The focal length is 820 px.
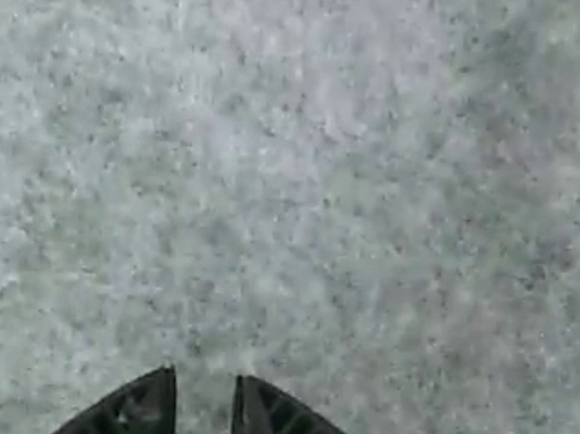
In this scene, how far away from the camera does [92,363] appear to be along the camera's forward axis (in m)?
0.132

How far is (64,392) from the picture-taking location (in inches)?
5.14

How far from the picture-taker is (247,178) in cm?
14.1

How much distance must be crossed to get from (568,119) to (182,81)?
2.78 inches

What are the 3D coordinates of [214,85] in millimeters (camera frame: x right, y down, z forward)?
(-13, -22, 142)

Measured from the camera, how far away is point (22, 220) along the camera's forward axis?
0.437 feet

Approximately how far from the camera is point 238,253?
0.457 feet

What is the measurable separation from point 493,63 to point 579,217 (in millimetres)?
32

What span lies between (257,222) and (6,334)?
4.5 cm

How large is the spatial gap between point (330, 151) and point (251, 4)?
0.029 meters

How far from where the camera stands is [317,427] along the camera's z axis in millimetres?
117

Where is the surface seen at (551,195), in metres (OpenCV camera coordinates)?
(0.047, -0.004, 0.152)

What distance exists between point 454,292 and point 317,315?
0.083 ft

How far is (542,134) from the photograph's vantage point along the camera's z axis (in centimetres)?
15.3

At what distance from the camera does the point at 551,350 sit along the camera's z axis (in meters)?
0.148

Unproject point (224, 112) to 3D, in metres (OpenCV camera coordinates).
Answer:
(-0.011, -0.018, 0.142)

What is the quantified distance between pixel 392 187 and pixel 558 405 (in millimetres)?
49

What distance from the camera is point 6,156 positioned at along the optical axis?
5.28 inches
